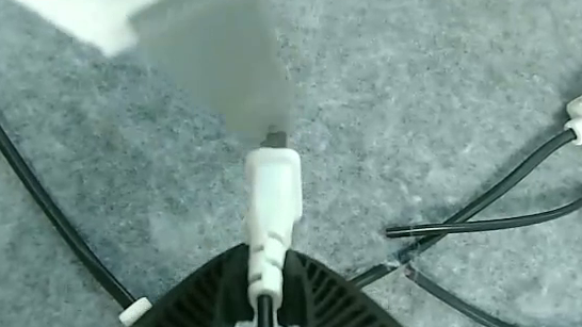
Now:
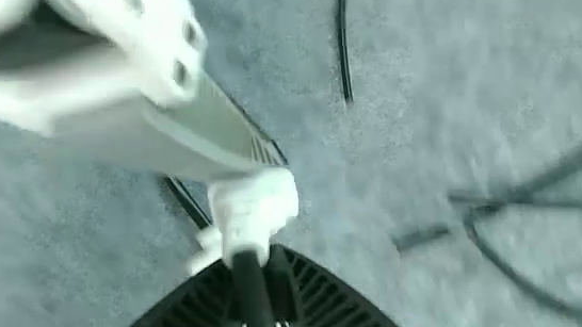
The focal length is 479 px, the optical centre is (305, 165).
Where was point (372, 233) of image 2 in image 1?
hidden
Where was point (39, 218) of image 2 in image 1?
out of view
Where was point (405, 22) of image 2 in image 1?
[317, 50]
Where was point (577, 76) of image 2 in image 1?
[502, 83]
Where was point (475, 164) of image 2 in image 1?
[408, 190]
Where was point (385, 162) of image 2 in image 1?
[312, 201]
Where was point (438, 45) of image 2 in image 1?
[354, 69]
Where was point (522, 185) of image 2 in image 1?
[459, 205]
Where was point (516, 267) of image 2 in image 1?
[463, 294]
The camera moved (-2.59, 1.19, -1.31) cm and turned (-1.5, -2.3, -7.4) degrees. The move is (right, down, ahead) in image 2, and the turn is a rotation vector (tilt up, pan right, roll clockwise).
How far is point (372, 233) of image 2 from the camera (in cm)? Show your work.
Match in image 1: hidden, so can't triangulate
Depth by eye ≈ 20.6 cm
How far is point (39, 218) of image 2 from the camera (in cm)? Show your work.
Match in image 1: out of view, so can't triangulate
Depth by eye ≈ 19.1 cm
